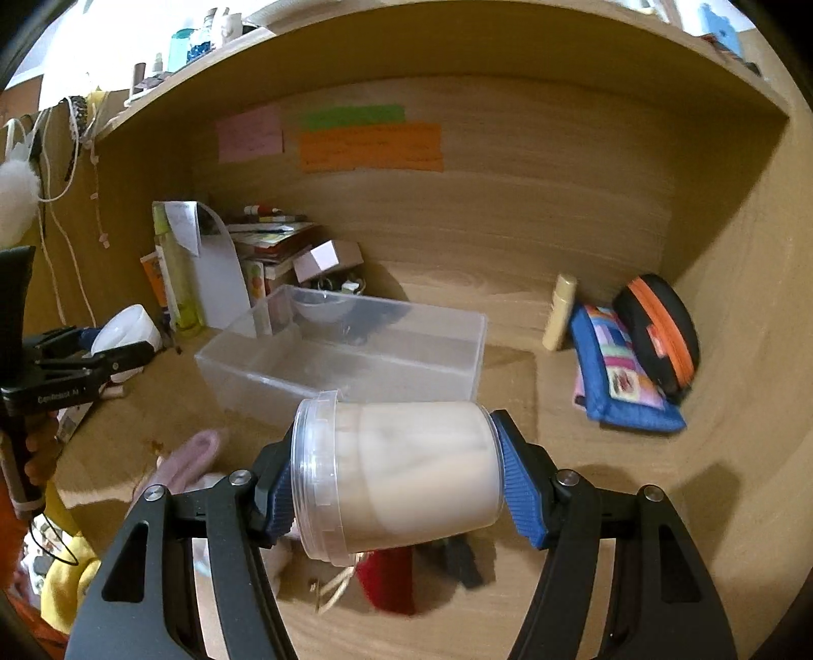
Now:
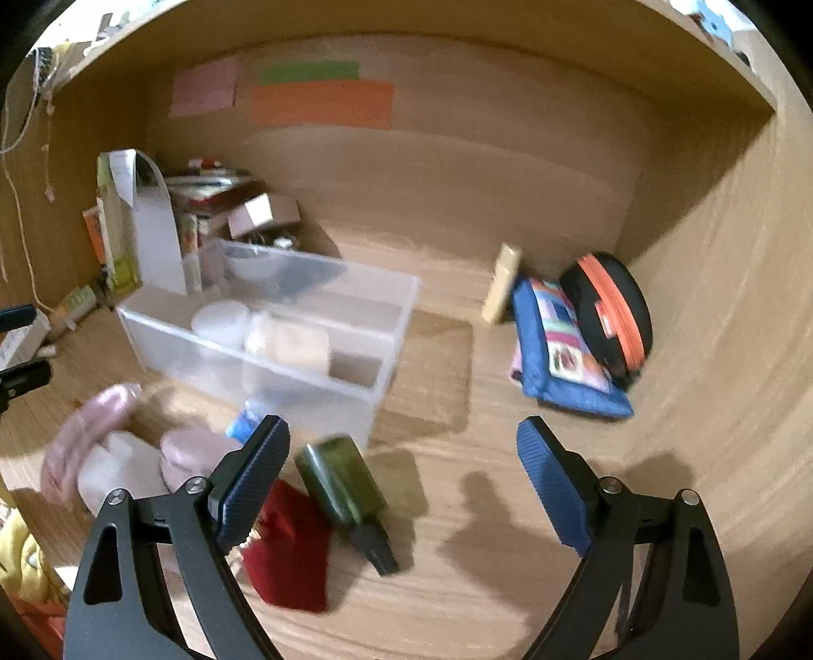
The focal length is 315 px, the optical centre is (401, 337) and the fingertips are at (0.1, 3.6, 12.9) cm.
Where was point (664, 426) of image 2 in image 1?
[714, 436]
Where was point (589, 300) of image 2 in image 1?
[641, 323]
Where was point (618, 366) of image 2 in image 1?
[670, 384]
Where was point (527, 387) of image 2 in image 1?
[590, 410]
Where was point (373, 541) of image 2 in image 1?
[462, 559]
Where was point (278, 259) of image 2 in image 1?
[347, 302]
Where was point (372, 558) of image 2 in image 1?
[460, 574]
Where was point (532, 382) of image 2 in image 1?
[595, 406]
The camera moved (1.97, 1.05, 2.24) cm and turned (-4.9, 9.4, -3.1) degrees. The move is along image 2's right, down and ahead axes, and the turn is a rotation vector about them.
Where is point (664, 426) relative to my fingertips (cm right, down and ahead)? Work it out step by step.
Same point in image 1: (714, 436)
Lens distortion: too large to triangulate
Depth: about 19.4 cm
Right of the camera: about 23.0 cm
Down from the camera: about 7.7 cm
Offset = (right, down, depth) - fingertips = (23.0, 7.7, 19.4) - (0.1, 3.6, 12.9) = (22.9, 4.1, 6.5) cm
Would the fingertips close on that exact spot? no
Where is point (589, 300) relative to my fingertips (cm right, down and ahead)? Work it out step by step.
Same point in image 1: (641, 323)
Lens distortion: too large to triangulate
Depth: about 26.7 cm
Right of the camera: about 18.5 cm
Down from the camera: about -3.7 cm
Offset = (right, down, depth) - fingertips = (18.5, -3.7, 26.7) - (0.1, 3.6, 12.9) = (18.4, -7.3, 13.8) cm
Would the fingertips close on that exact spot? no
